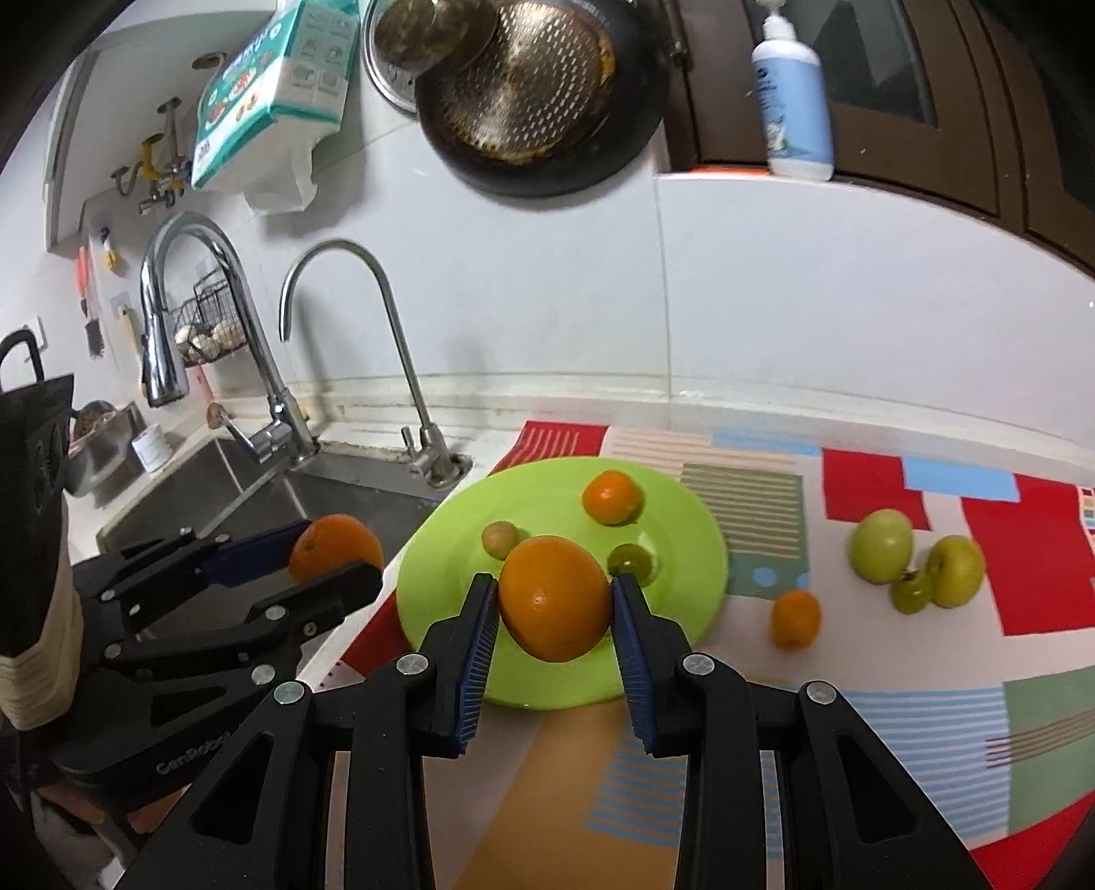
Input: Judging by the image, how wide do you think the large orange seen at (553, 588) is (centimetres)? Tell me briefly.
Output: 3.0 centimeters
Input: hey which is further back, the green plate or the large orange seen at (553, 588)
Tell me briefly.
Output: Looks like the green plate.
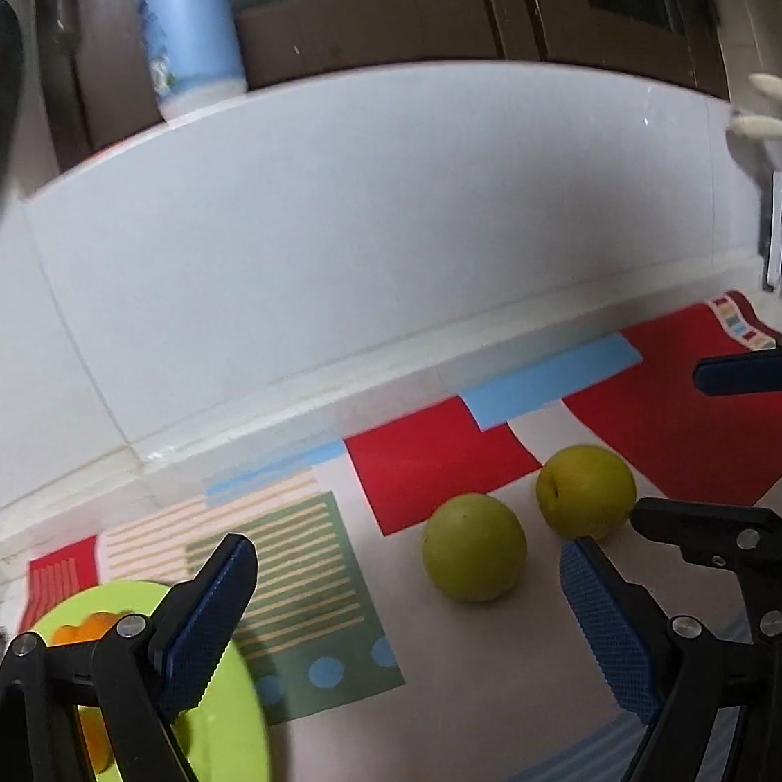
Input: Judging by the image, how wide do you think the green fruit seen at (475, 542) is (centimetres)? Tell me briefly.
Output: 4.7 centimeters
